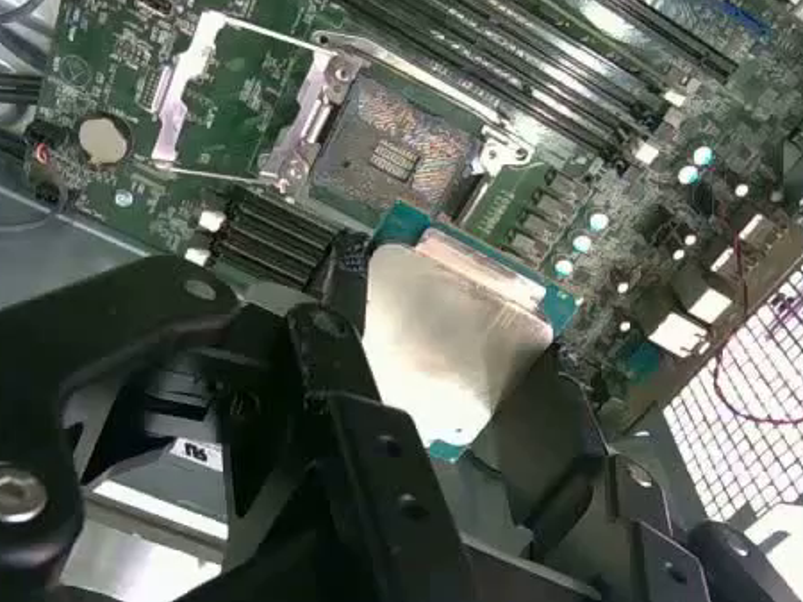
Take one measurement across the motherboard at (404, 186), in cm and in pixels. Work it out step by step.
Actual size ≈ 32.7 cm
Edge pixels: (38, 186), (778, 186)
Apparent size = 778 − 38 = 740 px
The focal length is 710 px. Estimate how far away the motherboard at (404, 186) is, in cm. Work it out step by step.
Distance = focal length × actual size / apparent size = 710 × 32.7 / 740 = 31.4 cm
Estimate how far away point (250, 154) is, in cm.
30.6
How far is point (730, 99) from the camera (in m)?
0.288
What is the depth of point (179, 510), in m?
0.222
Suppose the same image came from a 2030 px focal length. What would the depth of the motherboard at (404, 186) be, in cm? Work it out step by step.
Distance = focal length × actual size / apparent size = 2030 × 32.7 / 740 = 89.7 cm
